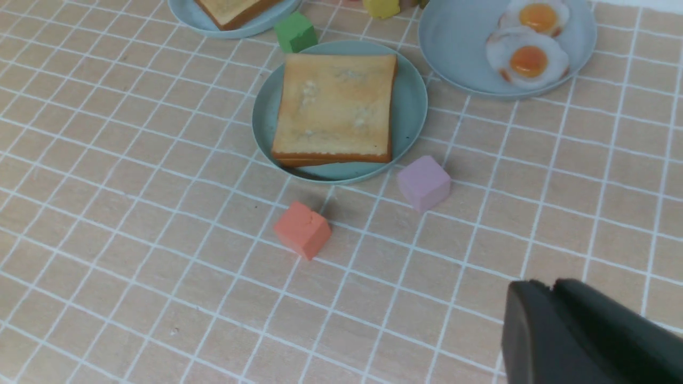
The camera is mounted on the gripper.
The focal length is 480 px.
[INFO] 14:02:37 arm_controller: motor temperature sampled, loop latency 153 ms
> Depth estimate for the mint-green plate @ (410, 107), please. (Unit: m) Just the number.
0.518
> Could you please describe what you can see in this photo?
Several plates sit on a beige tiled surface, with what look like slices of toast on two of them and fried eggs on another. Small coloured cubes are scattered around the plates, and part of a dark gripper shows at the lower right.
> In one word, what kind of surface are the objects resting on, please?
Tiles
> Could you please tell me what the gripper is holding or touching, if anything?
Nothing that can be seen
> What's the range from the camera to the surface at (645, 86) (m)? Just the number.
0.497
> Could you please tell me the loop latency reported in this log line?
The reported loop latency is 153 ms.
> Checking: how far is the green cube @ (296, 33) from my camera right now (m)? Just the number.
0.557
